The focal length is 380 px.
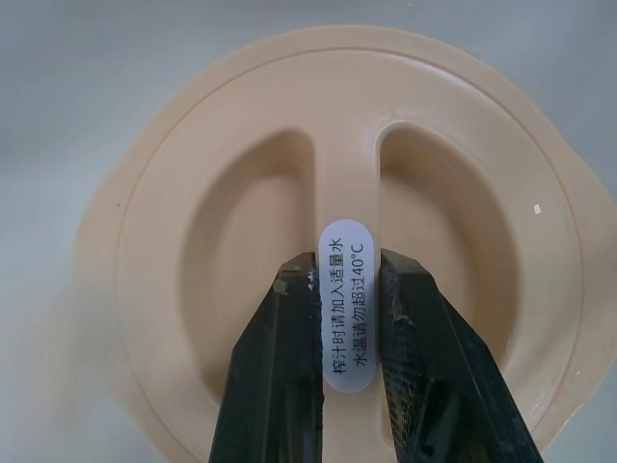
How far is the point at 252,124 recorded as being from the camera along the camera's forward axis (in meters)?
0.102

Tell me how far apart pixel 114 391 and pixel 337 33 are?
0.114 meters

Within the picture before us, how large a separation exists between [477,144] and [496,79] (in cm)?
2.1

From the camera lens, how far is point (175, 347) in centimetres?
9.7

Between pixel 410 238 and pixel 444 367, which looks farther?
pixel 410 238

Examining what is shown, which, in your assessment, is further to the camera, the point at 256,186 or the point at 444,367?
the point at 256,186

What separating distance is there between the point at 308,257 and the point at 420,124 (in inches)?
1.83

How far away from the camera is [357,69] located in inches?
4.03

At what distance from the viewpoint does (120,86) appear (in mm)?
109

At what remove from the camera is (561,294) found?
0.100m

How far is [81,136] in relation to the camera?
0.108 metres

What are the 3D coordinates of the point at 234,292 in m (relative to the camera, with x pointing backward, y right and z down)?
(-0.107, -0.022, 0.017)

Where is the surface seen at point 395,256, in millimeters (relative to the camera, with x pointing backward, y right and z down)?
(-93, 20, 6)

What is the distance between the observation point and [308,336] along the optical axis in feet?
0.215

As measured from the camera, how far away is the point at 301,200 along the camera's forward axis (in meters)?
0.106

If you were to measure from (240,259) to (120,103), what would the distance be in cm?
5.7

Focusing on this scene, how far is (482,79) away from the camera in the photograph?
0.353 ft

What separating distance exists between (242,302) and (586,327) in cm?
9.2

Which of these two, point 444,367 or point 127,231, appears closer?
point 444,367

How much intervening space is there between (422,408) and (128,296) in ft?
0.248

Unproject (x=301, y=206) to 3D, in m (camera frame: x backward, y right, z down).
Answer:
(-0.106, -0.003, -0.007)
